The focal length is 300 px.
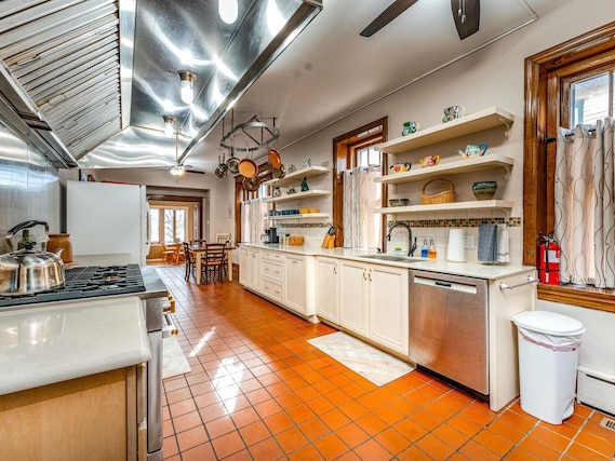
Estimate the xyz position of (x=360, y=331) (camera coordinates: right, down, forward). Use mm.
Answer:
(507, 975, 2884)

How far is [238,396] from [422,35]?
302 cm

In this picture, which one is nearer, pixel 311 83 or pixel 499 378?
pixel 499 378

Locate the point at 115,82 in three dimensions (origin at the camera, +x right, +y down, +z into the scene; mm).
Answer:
(-1083, -833, 1666)

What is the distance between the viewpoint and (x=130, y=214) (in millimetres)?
3149

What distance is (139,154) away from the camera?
294 cm

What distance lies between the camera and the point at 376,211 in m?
3.25

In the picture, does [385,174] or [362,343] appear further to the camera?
[385,174]

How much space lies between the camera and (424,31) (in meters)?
2.32

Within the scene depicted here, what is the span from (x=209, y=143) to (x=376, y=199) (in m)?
3.05

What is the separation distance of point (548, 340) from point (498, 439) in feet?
2.12

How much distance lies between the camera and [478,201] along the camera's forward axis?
2414 mm

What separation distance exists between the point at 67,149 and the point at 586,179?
3.69 meters

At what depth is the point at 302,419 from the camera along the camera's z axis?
1.81m

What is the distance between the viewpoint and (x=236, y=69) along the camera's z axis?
1397 mm

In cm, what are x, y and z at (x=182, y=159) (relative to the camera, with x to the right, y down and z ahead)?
(-128, -73, 302)

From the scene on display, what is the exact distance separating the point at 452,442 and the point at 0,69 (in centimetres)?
259

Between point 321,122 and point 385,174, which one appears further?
point 321,122

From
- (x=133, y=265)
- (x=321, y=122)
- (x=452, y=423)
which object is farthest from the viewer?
(x=321, y=122)

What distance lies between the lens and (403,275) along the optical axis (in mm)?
2445

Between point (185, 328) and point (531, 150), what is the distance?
366 centimetres

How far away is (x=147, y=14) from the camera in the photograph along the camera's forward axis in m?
1.50

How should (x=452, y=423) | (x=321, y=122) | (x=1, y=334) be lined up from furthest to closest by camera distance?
(x=321, y=122) → (x=452, y=423) → (x=1, y=334)
